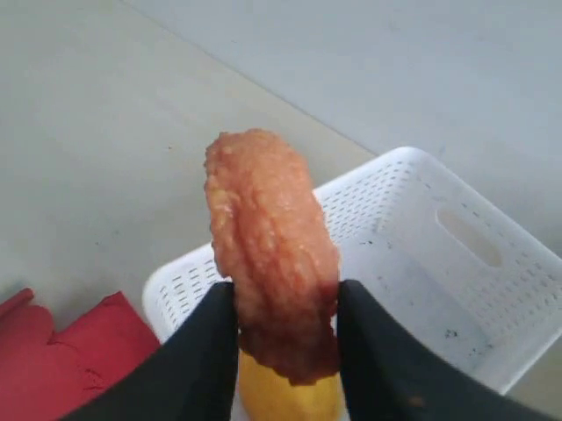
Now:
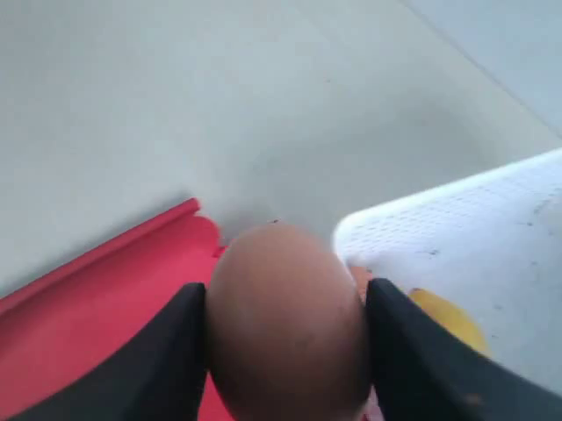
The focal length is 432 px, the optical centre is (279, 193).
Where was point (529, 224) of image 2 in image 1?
[370, 242]
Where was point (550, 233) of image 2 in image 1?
[390, 247]
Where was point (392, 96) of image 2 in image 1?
hidden
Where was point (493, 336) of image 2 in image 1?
hidden
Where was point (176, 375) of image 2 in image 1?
on the gripper
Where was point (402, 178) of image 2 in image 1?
hidden
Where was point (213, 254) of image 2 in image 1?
[45, 343]
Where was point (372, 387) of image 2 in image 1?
on the gripper
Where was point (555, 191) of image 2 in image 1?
[381, 208]
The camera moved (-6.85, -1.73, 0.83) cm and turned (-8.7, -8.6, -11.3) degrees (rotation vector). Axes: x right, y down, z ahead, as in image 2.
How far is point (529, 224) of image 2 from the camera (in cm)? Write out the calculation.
In image 1: (370, 242)
Lens distortion: small
Without the rotation = (370, 242) rotated by (8.7, 8.6, 11.3) degrees = (434, 201)
Parallax in x = 434 - 529 = -95 px
Pixels from centre = 434 - 279 = 155 px
Depth = (focal length * move right - pixels from centre * move ahead) / parallax = (432 * (-6.85) - 155 * 0.83) / (-95) = (-2959.2 - 128.65) / (-95) = -3087.85 / (-95) = 32.5 cm
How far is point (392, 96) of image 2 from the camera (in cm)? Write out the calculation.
In image 1: hidden, so can't triangulate
Depth: about 39.2 cm
